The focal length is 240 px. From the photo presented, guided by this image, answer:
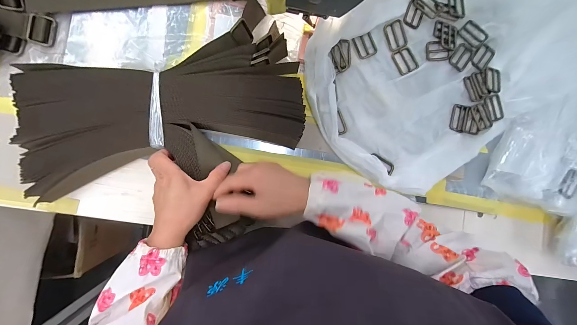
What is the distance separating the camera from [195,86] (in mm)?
347

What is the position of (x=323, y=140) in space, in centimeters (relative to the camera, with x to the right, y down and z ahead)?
(5.6, -3.5, 38.3)

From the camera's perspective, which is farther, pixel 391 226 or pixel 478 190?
pixel 478 190

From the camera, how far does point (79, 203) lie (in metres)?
0.36

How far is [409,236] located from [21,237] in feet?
2.77

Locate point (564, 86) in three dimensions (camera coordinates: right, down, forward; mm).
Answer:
(414, -113, 364)

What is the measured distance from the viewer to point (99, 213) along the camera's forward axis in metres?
0.36

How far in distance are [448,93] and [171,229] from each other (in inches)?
17.70

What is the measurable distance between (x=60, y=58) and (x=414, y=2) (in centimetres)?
55.5

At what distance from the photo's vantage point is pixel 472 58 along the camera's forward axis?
399mm

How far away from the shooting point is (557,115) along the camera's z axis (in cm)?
37.3

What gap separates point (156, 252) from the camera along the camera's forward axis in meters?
0.27

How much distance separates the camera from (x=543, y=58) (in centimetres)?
37.3

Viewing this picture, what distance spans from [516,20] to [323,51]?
318mm

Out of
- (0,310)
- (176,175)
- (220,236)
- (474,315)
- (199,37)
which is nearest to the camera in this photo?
(474,315)

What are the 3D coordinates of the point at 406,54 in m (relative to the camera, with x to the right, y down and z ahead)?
(0.192, -0.174, 0.394)

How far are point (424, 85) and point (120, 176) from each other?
0.50 meters

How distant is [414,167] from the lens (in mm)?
384

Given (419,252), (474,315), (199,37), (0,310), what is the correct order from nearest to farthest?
1. (474,315)
2. (419,252)
3. (199,37)
4. (0,310)

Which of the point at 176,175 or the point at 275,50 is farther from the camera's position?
the point at 275,50

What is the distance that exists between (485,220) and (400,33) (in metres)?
0.35

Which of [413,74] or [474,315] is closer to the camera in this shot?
[474,315]

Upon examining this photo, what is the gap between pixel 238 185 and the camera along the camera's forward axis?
28.2 centimetres
